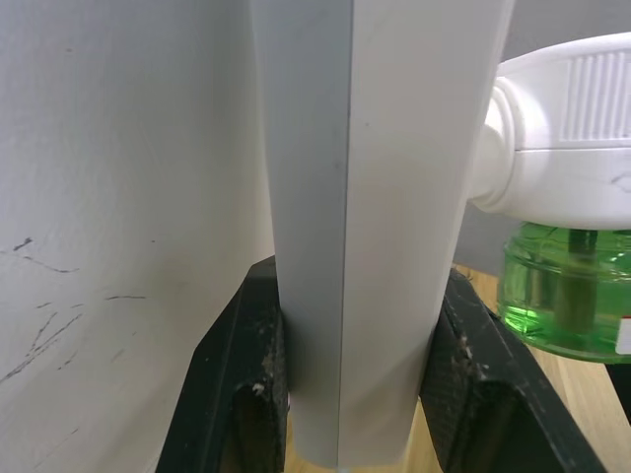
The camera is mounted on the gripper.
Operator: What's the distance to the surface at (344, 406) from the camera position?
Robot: 0.076 m
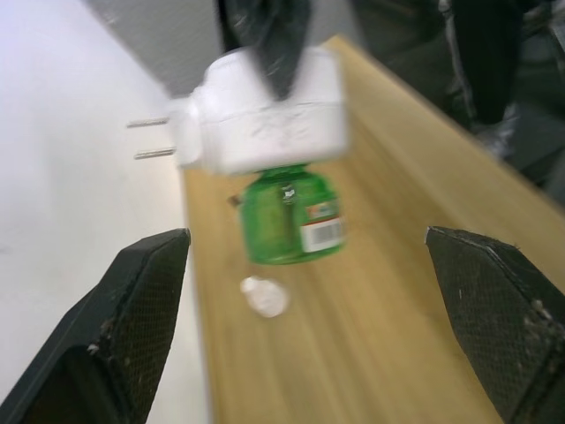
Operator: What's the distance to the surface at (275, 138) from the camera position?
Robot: 0.119 m
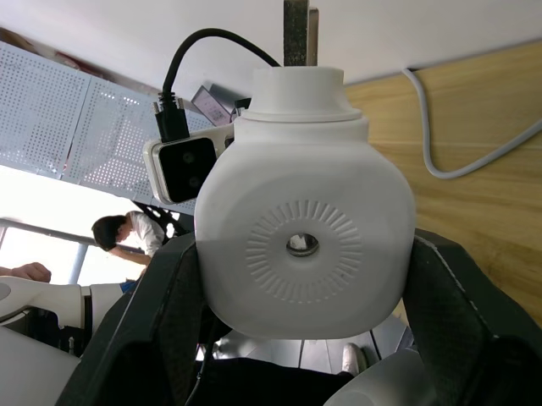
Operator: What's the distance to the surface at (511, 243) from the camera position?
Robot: 0.267 m
